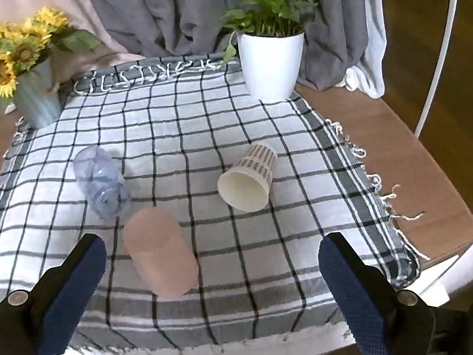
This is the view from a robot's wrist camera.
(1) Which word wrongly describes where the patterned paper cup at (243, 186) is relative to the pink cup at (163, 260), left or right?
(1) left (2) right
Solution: 1
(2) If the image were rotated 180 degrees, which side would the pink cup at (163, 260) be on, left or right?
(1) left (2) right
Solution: 2
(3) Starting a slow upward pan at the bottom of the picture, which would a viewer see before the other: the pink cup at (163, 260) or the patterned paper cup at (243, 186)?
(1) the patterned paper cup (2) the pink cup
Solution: 2
